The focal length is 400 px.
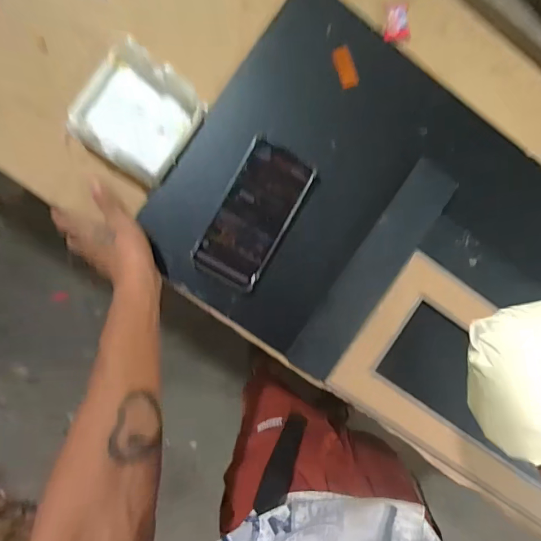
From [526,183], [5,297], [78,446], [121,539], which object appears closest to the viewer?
[121,539]

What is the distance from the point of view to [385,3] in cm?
48.2

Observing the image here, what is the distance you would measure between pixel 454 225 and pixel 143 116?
14.69 inches

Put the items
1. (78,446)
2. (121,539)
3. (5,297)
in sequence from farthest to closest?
(5,297), (78,446), (121,539)

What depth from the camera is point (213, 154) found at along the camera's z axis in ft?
1.563

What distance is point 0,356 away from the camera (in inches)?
48.87

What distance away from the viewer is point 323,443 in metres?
0.587

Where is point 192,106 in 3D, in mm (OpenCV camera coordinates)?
(-80, -172, 458)

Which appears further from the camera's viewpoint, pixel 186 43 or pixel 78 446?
pixel 186 43

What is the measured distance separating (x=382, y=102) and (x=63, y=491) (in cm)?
49.5

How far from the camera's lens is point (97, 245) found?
429 millimetres

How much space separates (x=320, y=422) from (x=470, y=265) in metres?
0.357

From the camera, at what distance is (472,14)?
466 millimetres

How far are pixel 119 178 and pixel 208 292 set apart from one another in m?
0.157

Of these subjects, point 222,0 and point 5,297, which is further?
point 5,297

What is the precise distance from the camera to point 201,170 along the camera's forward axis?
47.5 centimetres

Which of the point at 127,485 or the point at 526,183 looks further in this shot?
the point at 526,183

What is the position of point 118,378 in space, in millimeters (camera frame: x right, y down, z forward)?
(-129, 95, 355)

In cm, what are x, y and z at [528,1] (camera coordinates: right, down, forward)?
(29.1, -29.8, 44.4)

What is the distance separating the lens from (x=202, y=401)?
1316 millimetres

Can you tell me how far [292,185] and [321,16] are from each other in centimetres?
19.5

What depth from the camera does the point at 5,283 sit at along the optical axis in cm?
125.4

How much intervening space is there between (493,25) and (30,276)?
51.12 inches
